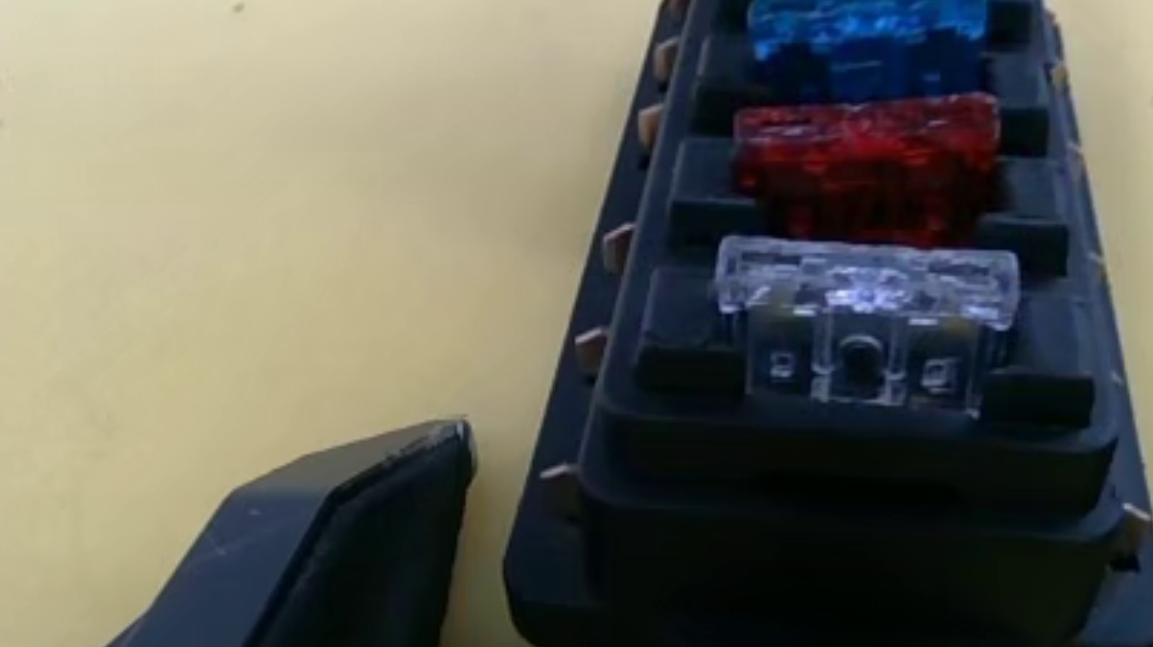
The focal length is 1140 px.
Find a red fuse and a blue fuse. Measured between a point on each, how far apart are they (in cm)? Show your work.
Red fuse: pixel (843, 171), depth ≈ 9.4 cm
Blue fuse: pixel (869, 41), depth ≈ 10.6 cm
Offset across the image ≈ 1.4 cm
Depth offset = 10.6 - 9.4 = 1.2 cm
Straight-line distance = √(offset across the image² + depth offset²) = √(1.4² + 1.2²) = 1.8 cm
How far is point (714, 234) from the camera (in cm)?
9.1
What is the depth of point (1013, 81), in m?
0.11
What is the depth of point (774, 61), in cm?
10.7
